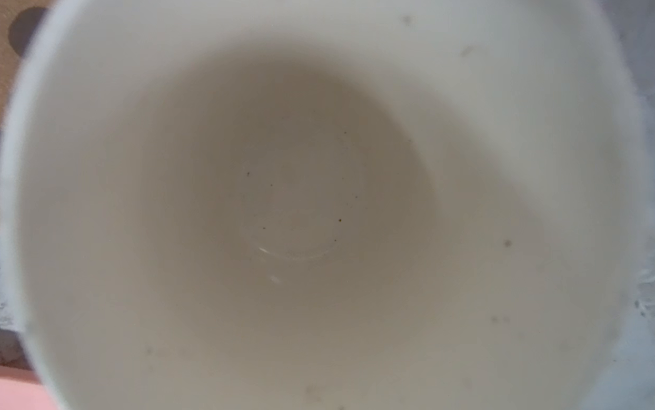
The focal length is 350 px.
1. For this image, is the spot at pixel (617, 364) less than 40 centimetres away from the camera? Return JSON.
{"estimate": true}
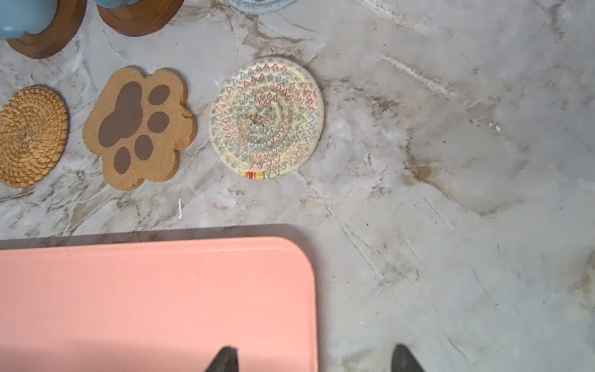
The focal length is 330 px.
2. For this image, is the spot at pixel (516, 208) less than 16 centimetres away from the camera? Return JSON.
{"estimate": false}
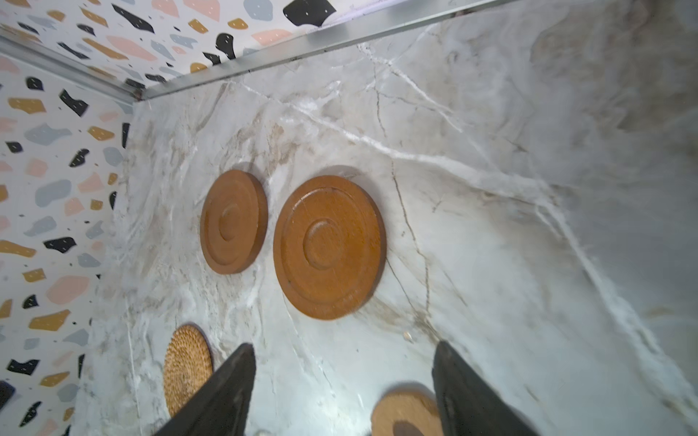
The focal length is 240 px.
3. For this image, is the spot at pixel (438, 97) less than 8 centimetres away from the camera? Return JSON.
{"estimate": false}
